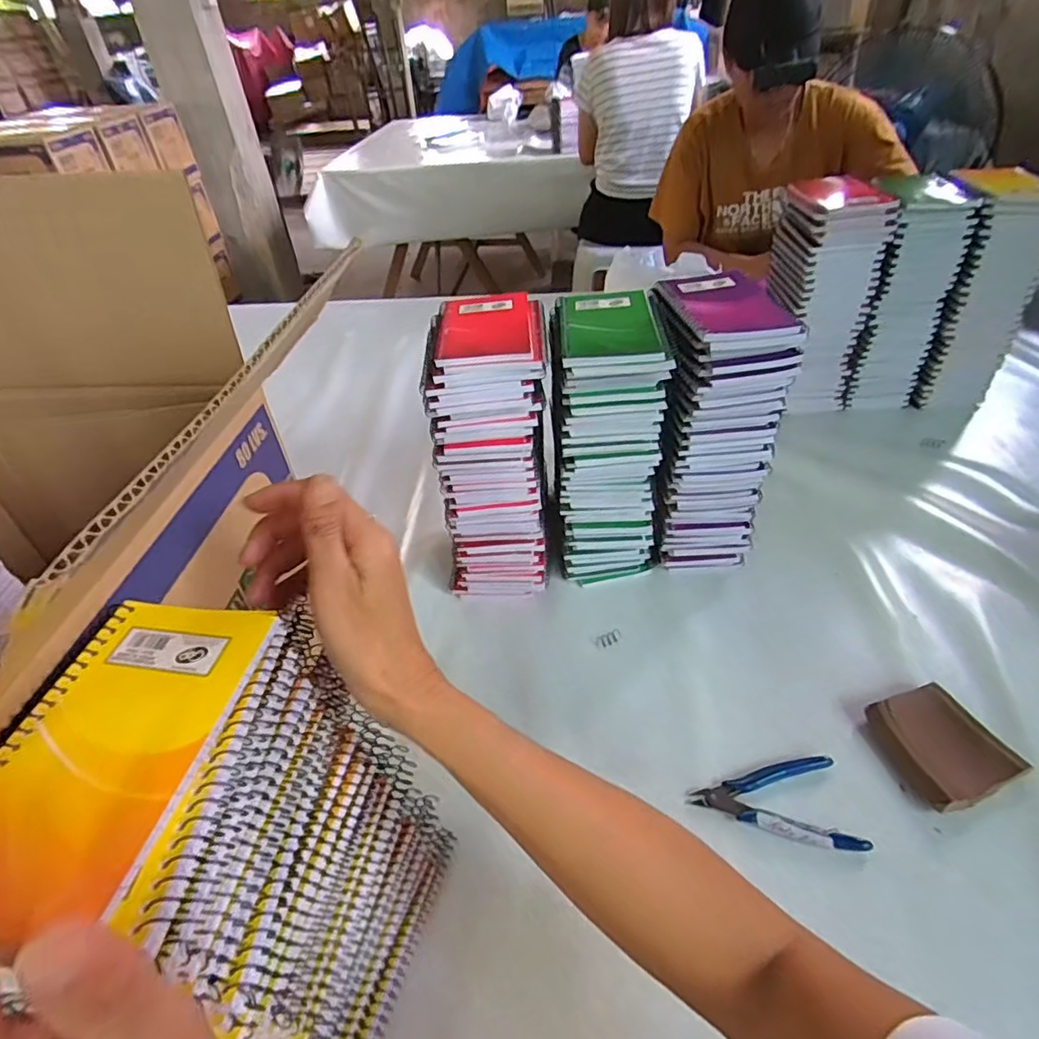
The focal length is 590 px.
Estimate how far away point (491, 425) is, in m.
0.55
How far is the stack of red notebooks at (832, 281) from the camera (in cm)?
81.9
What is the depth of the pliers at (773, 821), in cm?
46.2
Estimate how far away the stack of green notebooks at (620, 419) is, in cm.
59.4
